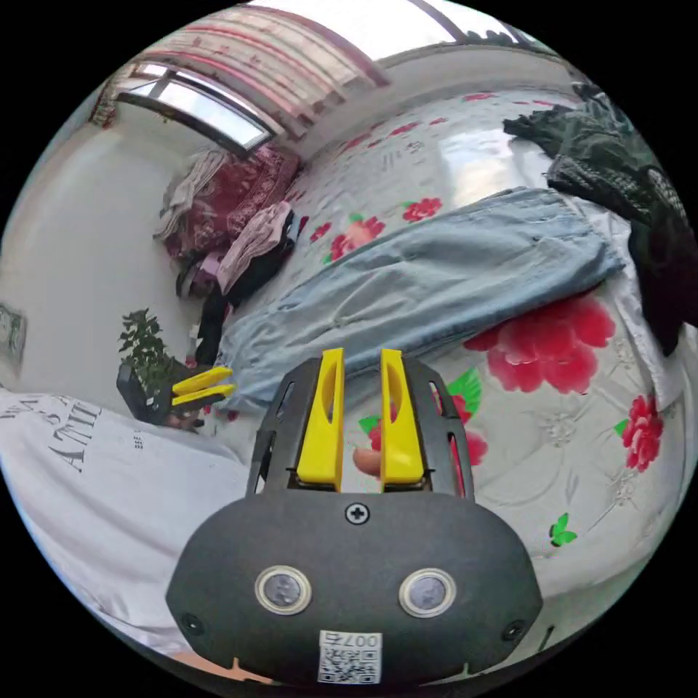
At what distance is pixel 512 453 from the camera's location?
167mm

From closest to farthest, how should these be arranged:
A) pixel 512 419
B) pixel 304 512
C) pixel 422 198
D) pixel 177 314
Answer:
pixel 304 512 → pixel 512 419 → pixel 422 198 → pixel 177 314

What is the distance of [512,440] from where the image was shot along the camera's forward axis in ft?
0.56

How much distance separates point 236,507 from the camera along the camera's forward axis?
0.144ft

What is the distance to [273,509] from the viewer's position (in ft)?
0.15

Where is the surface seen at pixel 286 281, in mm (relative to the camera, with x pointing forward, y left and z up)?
(644, 202, 257)

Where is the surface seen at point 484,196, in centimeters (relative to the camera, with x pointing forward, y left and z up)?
(27.9, -27.8, 32.4)

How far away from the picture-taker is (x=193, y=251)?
3.371ft

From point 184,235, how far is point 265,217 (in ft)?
3.05

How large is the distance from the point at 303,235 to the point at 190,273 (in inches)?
39.01

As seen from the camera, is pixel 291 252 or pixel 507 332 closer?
pixel 507 332

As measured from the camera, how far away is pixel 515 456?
0.538ft

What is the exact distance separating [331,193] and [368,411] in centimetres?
90.3

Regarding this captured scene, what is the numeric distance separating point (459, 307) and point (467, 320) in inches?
0.89

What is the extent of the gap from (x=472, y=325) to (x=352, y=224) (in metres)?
0.47

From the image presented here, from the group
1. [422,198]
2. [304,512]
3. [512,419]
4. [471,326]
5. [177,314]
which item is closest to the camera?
[304,512]

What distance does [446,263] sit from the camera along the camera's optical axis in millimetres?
277

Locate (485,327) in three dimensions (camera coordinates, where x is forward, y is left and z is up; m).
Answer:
(0.229, -0.180, 0.039)

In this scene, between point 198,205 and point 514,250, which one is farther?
point 198,205

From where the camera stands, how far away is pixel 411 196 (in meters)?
0.41

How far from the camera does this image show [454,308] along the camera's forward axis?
249 mm

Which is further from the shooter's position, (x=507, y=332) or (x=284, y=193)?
(x=284, y=193)

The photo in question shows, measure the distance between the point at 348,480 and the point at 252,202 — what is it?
1.65 m
